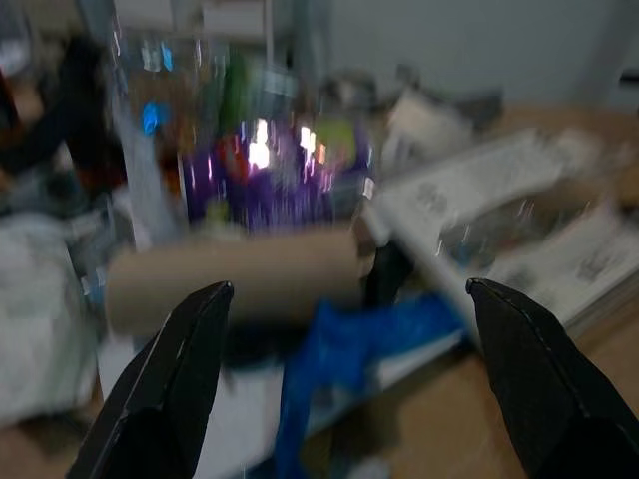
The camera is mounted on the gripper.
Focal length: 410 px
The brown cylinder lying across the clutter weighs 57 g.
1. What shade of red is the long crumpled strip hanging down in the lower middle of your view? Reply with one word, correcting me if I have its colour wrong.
Blue
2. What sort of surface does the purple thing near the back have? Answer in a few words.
Shiny, with bright reflections
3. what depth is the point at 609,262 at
20.1 centimeters
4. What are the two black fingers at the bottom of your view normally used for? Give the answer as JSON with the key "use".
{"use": "gripping objects"}
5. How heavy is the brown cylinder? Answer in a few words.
57 g
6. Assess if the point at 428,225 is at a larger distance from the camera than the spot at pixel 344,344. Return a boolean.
true
